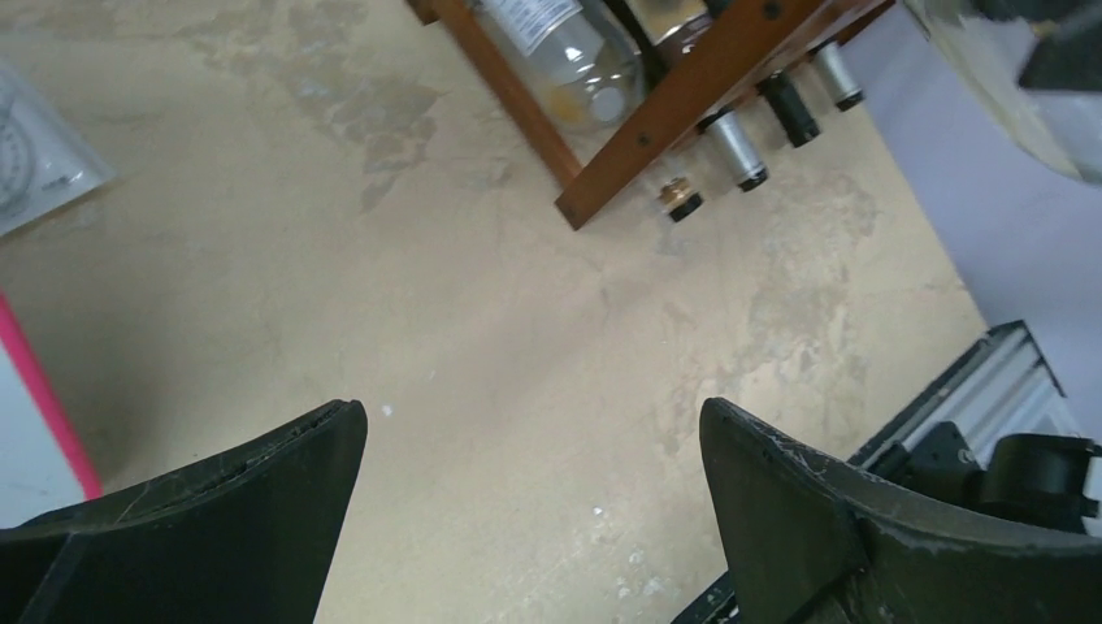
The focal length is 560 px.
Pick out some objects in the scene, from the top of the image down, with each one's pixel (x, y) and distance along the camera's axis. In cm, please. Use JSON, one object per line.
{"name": "wooden wine rack", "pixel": [751, 40], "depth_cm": 25.8}
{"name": "clear glass bottle", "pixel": [585, 78], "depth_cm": 41.7}
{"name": "dark wine bottle", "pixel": [842, 87], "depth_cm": 57.5}
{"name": "dark wine bottle", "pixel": [799, 126], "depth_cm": 53.5}
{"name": "clear glass bottle", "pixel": [675, 195], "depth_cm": 43.0}

